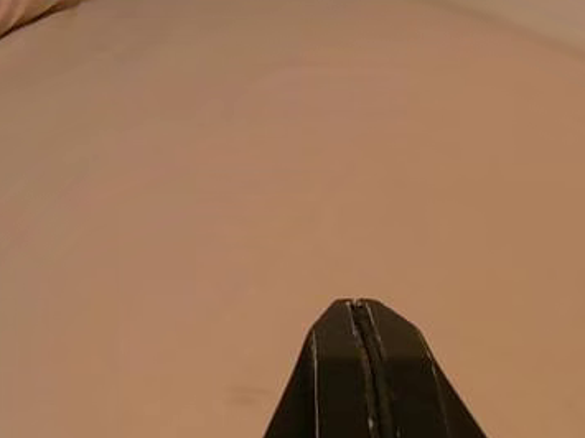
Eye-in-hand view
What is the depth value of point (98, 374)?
47.3 cm
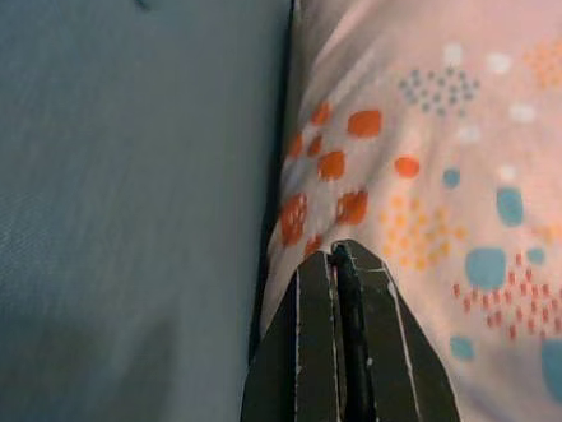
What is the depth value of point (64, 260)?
15.8 cm
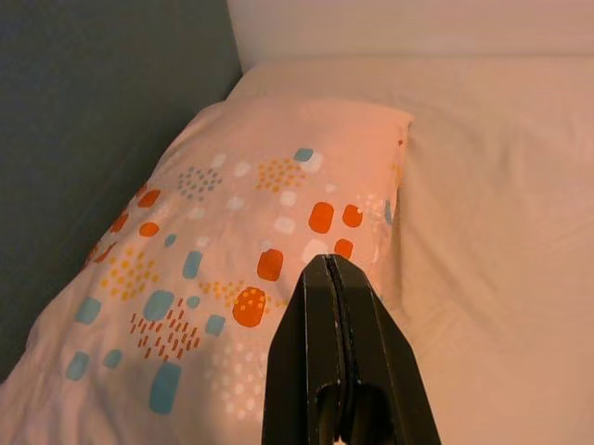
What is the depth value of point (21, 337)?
38.0 cm
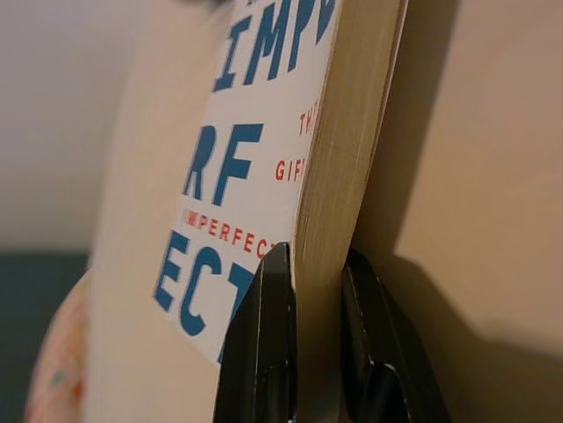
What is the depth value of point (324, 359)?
8.4 cm
